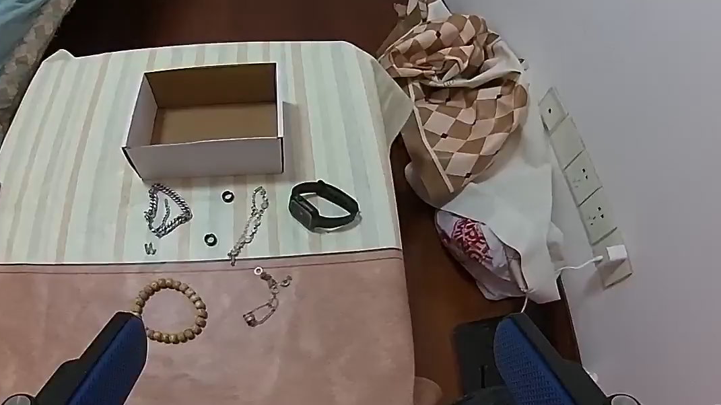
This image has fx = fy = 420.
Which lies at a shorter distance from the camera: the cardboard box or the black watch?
the black watch

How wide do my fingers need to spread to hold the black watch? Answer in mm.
roughly 78 mm

